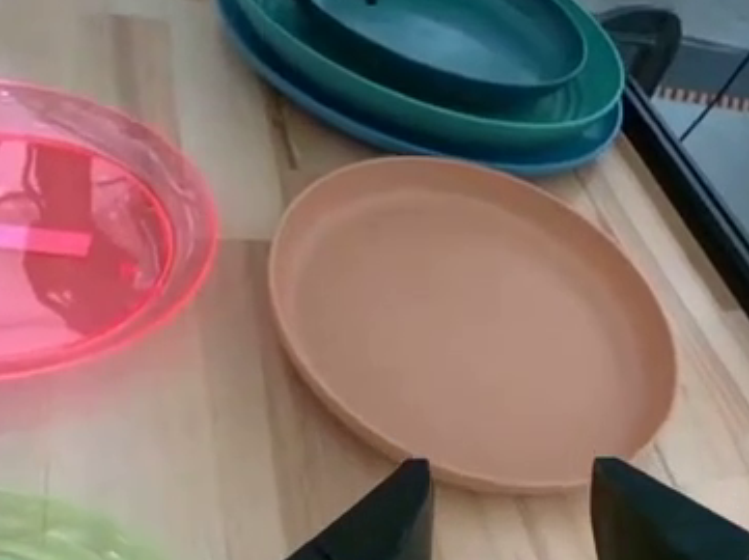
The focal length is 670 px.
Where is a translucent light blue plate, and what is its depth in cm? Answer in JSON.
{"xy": [548, 162], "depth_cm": 37.9}
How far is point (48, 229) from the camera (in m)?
0.263
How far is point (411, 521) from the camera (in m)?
0.080
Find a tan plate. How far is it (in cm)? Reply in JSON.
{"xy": [474, 328], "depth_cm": 30.8}
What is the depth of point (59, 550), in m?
0.196
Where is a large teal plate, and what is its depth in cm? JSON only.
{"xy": [428, 123], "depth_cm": 34.5}
